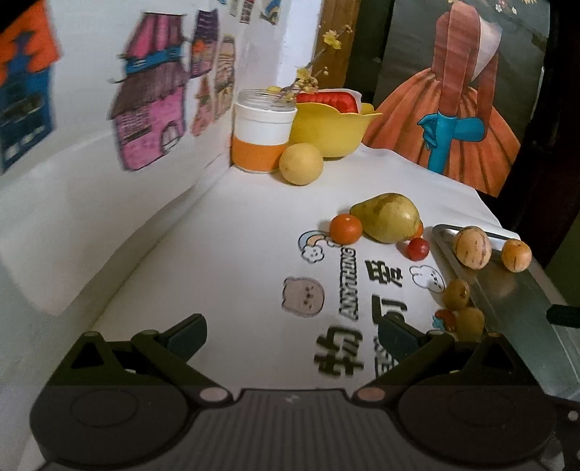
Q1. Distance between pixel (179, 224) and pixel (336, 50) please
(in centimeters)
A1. 50.0

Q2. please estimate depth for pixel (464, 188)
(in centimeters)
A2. 50.6

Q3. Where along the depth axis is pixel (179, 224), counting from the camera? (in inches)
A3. 9.5

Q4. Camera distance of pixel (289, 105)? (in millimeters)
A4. 316

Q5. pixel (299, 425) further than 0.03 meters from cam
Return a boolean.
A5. True

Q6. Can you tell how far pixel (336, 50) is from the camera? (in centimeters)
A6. 45.2

